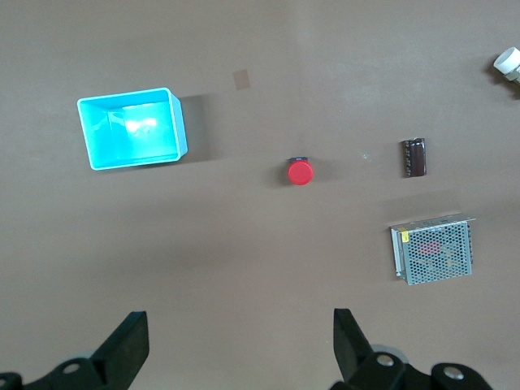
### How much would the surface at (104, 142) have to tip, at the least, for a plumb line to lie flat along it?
5 degrees

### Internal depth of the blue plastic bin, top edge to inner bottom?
6.7 cm

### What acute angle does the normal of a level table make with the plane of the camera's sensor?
79 degrees

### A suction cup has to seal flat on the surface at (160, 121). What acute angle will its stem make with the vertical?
1 degree

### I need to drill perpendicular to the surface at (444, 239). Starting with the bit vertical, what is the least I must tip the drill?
1 degree

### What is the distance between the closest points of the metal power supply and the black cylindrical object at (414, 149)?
7.8 cm

